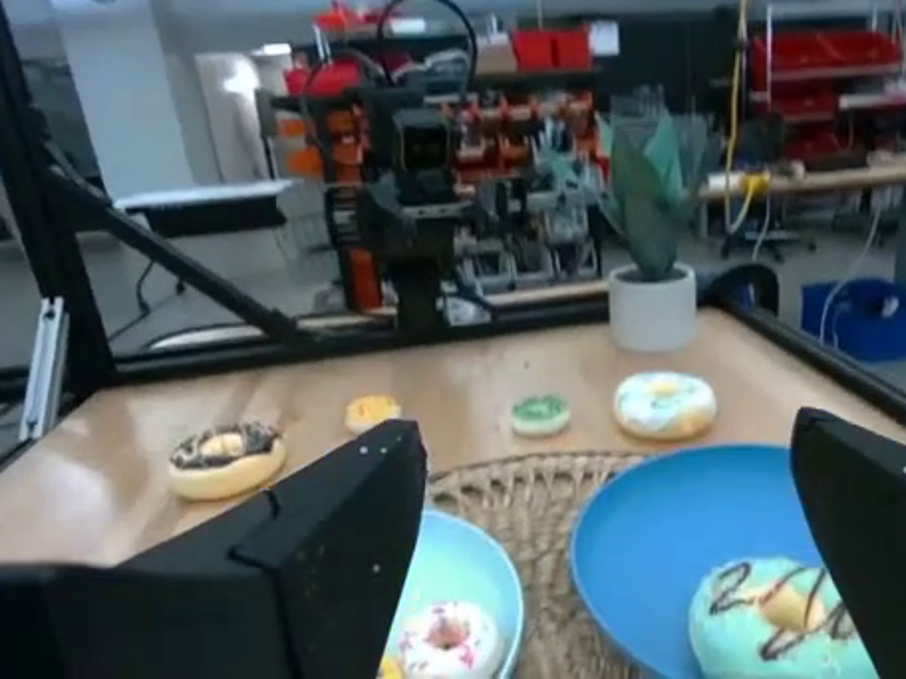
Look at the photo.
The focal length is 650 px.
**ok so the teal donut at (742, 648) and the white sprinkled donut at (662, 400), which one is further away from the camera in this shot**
The white sprinkled donut.

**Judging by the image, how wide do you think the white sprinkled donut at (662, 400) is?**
Around 0.079 m.

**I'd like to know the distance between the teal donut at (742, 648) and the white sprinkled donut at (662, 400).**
Around 0.262 m.

